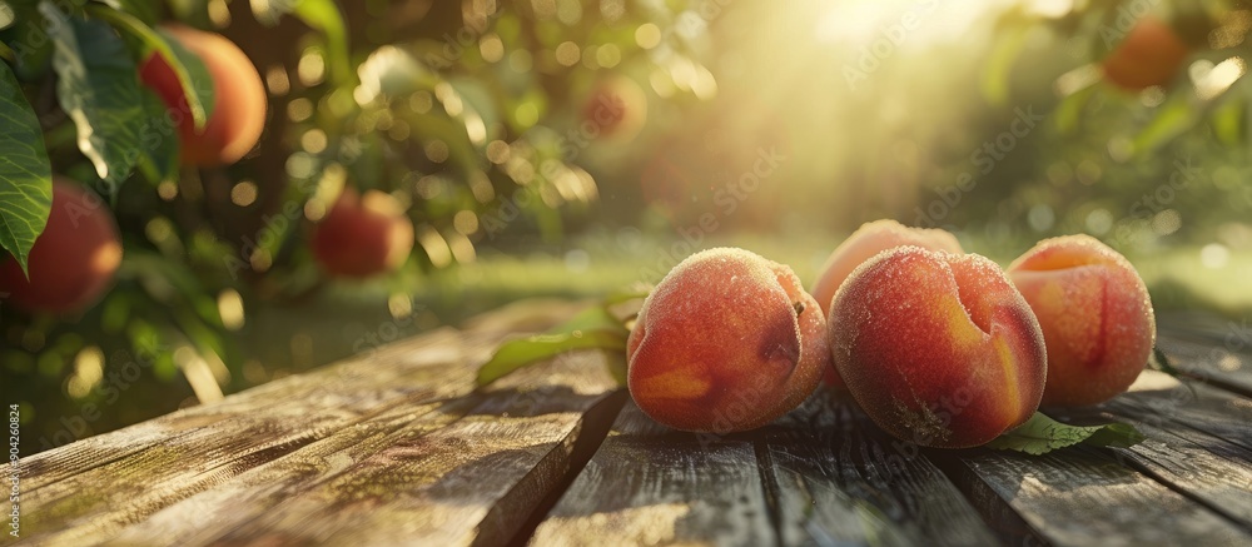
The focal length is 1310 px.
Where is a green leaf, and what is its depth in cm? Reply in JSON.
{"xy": [1063, 436], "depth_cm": 42.8}
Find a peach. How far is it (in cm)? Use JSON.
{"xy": [938, 347], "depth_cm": 43.0}
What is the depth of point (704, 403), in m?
0.449
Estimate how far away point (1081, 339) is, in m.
0.488
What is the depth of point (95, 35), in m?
0.504
